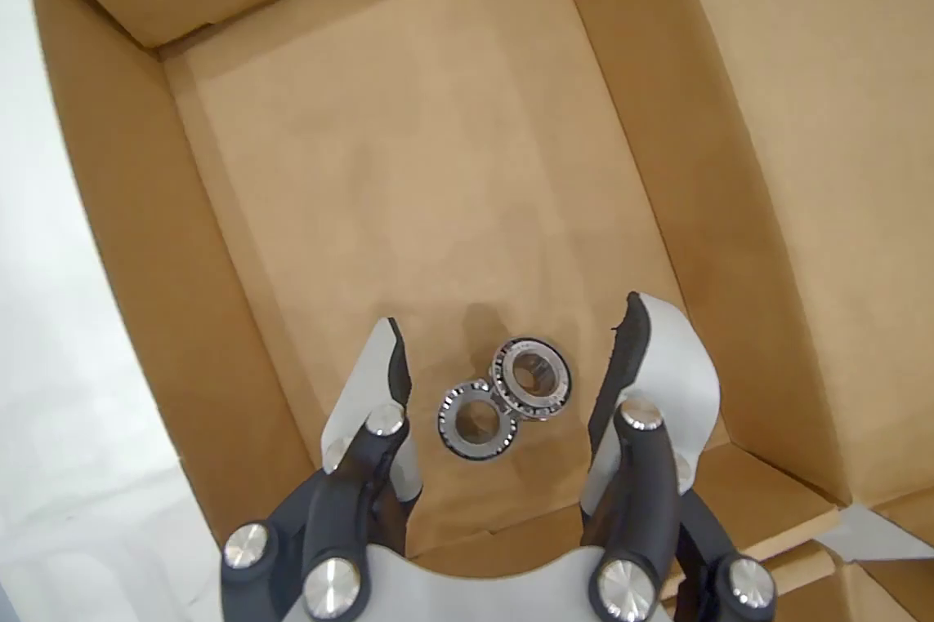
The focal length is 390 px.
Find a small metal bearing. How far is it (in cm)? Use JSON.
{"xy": [482, 446], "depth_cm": 17.2}
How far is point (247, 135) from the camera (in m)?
0.180
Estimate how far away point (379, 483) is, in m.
0.078
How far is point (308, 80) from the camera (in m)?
0.177
